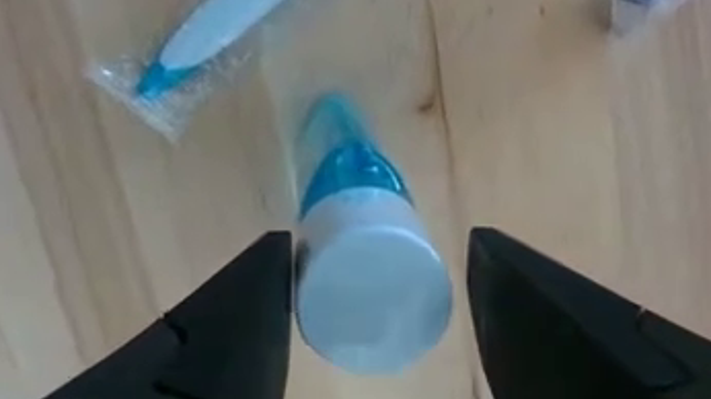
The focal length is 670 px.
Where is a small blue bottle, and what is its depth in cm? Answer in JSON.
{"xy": [370, 272], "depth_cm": 9.8}
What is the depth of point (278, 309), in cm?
8.6
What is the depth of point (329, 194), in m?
0.117
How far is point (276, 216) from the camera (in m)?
0.182
